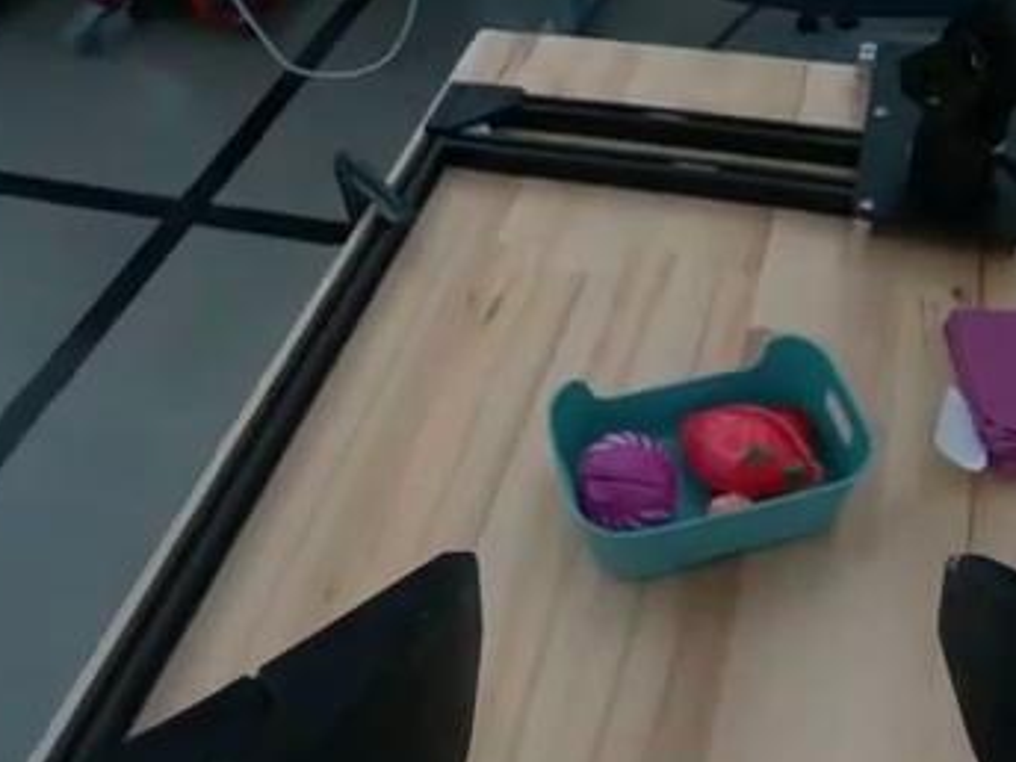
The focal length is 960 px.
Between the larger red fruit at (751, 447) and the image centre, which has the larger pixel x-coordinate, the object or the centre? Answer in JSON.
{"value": "the object"}
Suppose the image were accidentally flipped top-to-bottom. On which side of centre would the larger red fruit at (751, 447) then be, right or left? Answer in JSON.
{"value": "right"}
